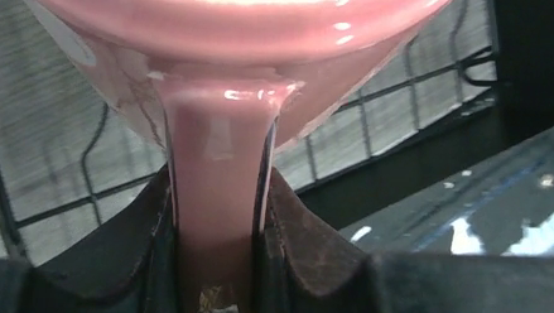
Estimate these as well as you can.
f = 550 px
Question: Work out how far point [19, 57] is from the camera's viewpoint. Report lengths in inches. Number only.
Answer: 8.7

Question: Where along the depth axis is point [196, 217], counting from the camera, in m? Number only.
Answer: 0.098

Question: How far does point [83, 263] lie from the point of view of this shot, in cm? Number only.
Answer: 7.9

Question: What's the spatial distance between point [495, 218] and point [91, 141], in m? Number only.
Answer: 0.273

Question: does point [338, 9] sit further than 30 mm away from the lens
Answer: Yes.

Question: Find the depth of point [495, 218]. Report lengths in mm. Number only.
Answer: 382

